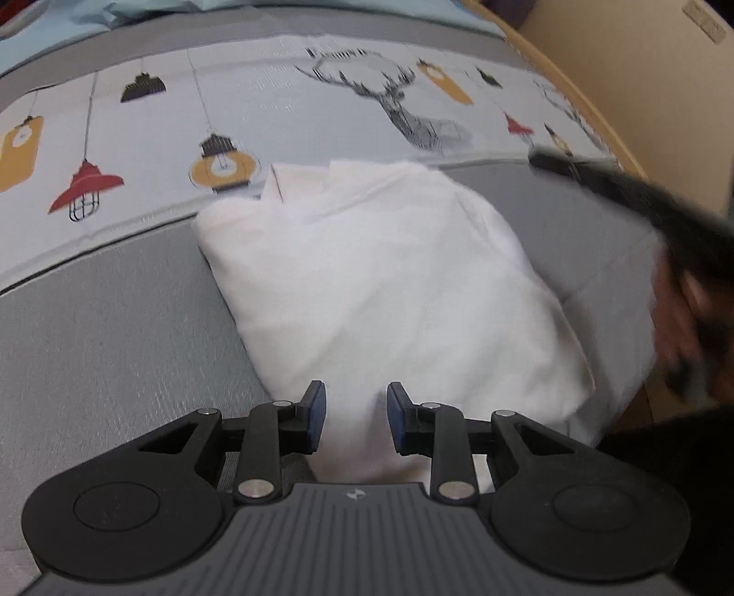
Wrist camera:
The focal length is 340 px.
greater camera distance (the surface at [206, 177], the surface at [477, 153]): surface at [477, 153]
the surface at [485, 357] depth from viewpoint (cm): 18.6
the surface at [80, 417] camera range (cm): 16.6
point-to-point distance the surface at [534, 471]–the surface at [532, 402] (cm): 15.1
lens-to-surface at [534, 471] distance (cm): 6.1
further back: the surface at [532, 402] or the surface at [336, 26]: surface at [336, 26]
